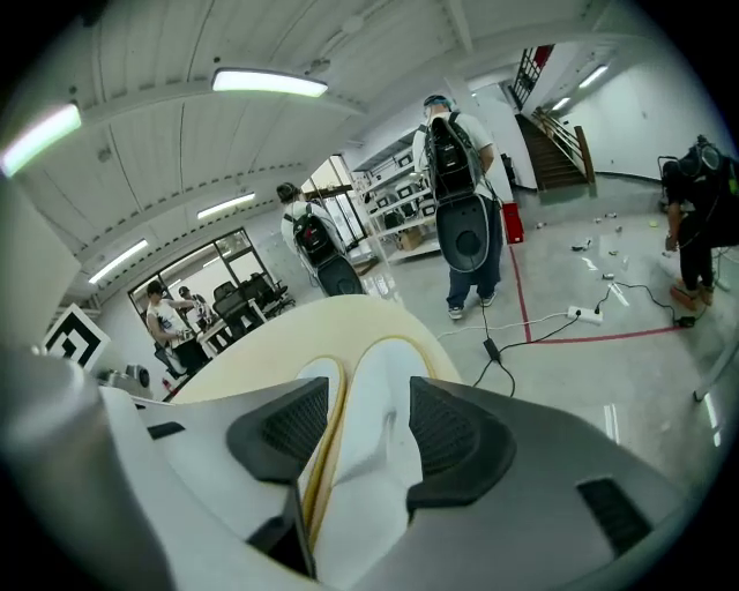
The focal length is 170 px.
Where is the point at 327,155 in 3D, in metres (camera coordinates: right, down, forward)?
(-0.826, -3.054, 3.266)

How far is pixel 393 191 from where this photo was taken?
8.811 feet

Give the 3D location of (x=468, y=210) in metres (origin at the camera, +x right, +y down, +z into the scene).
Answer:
(0.614, -0.486, 0.896)

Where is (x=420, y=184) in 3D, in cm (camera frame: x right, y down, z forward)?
(84.2, -162.5, 231.2)

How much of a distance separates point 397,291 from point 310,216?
148.9cm

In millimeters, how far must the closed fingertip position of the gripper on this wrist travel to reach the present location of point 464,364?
1165

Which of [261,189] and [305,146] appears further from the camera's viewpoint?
[261,189]

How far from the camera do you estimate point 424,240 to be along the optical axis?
304.9 centimetres

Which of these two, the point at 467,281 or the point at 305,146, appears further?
the point at 305,146

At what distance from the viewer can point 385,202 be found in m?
2.85

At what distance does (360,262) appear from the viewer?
4214 millimetres

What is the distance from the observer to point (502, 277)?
4.835 feet

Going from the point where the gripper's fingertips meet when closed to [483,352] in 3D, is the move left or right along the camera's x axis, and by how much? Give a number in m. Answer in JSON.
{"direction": "right", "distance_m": 0.779}

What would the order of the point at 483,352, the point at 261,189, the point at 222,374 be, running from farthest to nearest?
1. the point at 261,189
2. the point at 483,352
3. the point at 222,374

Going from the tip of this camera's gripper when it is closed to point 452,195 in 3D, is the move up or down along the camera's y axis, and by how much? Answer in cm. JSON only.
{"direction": "up", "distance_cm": 62.5}

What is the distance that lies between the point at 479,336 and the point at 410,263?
206.2 cm

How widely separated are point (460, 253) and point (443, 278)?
3.717ft

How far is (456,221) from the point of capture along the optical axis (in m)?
0.96

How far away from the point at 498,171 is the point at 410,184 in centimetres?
124.3

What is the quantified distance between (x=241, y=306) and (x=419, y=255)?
304.6 centimetres

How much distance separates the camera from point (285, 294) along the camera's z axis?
181.57 inches

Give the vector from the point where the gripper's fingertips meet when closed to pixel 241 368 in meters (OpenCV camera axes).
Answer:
(-0.364, 0.178, 0.336)

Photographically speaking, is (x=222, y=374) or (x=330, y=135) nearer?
(x=222, y=374)

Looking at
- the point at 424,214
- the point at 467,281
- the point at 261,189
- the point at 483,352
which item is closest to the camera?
the point at 483,352

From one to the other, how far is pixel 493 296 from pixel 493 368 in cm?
72.0

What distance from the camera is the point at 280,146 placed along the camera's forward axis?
7.982 feet

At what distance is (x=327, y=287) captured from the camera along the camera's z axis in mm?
1512
